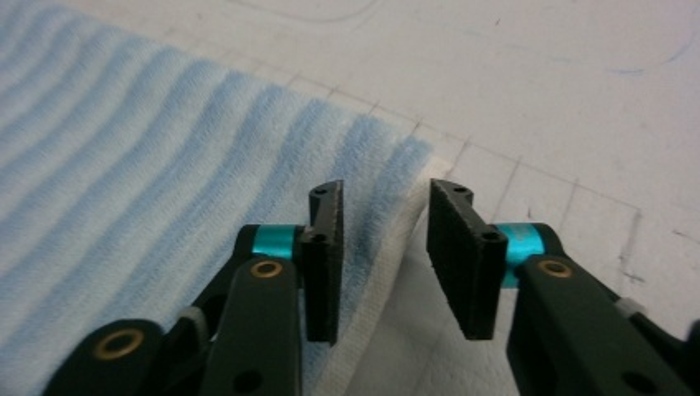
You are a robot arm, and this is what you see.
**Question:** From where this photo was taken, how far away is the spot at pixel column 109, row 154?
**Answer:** 141 mm

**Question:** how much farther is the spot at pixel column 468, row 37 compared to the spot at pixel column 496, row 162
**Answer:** 32 mm

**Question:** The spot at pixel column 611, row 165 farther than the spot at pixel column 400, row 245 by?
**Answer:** 29 mm

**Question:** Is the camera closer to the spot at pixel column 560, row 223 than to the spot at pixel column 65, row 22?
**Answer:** Yes

